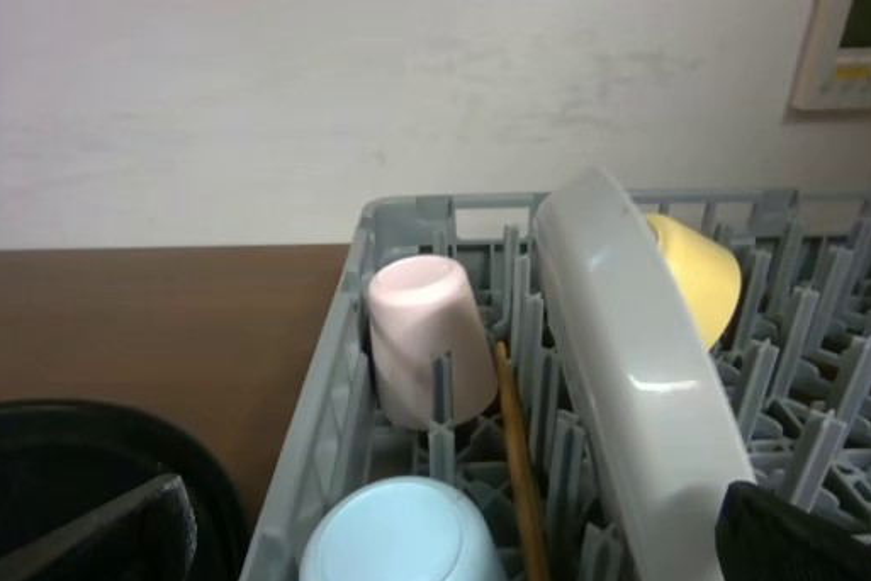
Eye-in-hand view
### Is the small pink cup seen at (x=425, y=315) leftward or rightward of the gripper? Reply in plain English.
The lateral correction needed for the small pink cup seen at (x=425, y=315) is to the left.

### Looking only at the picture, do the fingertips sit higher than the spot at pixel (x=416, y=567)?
Yes.

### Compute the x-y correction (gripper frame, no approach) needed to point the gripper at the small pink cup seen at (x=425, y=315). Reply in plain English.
The sideways and vertical offset from the gripper's axis to the small pink cup seen at (x=425, y=315) is 1.6cm left and 5.8cm down.

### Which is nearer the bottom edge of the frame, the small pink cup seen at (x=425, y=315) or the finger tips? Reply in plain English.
The finger tips are closer to the bottom edge than the small pink cup seen at (x=425, y=315).

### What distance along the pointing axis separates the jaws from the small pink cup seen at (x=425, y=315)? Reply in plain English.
In the pointing direction, the distance still to close between the jaws and the small pink cup seen at (x=425, y=315) is 19.7cm.

